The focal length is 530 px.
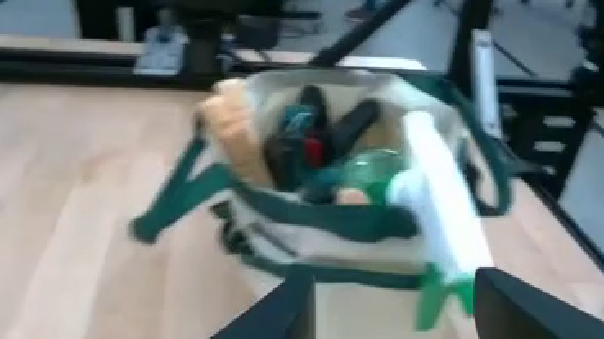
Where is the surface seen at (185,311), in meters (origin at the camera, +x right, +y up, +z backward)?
(-0.081, -0.100, -0.374)

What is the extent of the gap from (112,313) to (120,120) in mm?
302

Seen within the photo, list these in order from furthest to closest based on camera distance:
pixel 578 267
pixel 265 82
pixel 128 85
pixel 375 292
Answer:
pixel 128 85
pixel 578 267
pixel 265 82
pixel 375 292

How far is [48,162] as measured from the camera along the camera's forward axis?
530mm

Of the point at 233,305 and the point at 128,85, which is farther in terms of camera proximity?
the point at 128,85

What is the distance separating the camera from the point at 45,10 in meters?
3.642

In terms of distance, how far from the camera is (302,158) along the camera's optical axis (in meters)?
0.319

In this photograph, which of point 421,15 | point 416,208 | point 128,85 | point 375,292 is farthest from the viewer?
point 421,15

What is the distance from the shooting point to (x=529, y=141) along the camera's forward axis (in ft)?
2.634

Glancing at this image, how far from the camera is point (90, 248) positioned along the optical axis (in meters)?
0.426

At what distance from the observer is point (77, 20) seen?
3.334 feet

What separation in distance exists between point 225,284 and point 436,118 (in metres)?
0.199

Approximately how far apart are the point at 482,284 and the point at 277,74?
30.4 cm

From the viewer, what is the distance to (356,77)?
14.98 inches

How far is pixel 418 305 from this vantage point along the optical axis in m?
0.257

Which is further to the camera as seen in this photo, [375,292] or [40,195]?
[40,195]

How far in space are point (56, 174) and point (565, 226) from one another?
1.615ft

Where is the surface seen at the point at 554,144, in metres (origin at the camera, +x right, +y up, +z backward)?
(0.398, 0.039, -0.809)

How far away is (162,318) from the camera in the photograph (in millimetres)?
368

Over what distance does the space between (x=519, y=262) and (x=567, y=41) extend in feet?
14.724

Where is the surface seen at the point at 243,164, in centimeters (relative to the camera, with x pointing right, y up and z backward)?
(-3.1, 0.2, -28.6)

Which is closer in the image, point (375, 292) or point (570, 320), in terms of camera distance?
point (570, 320)

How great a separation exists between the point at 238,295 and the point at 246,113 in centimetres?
15.0
